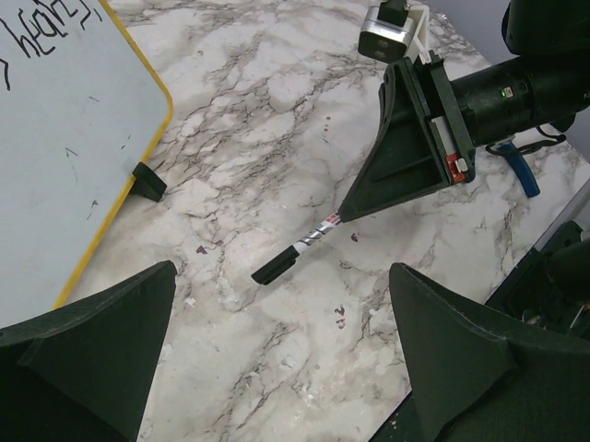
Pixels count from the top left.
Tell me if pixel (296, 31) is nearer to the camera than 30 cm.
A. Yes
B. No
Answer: B
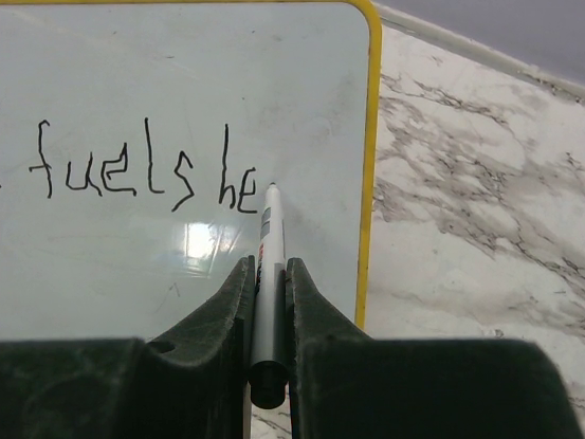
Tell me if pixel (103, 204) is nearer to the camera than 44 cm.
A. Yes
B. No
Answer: A
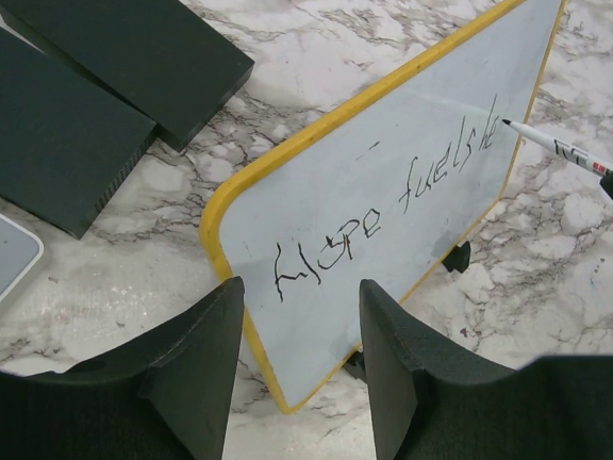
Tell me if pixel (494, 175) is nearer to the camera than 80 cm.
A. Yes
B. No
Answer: A
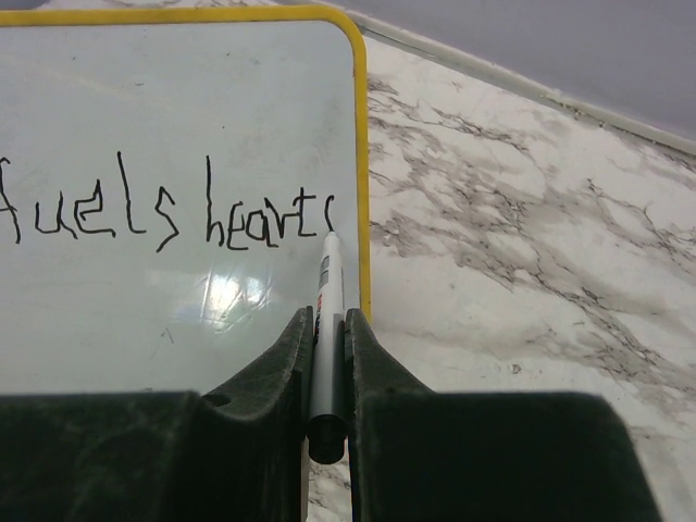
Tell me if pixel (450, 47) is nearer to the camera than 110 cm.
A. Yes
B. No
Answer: A
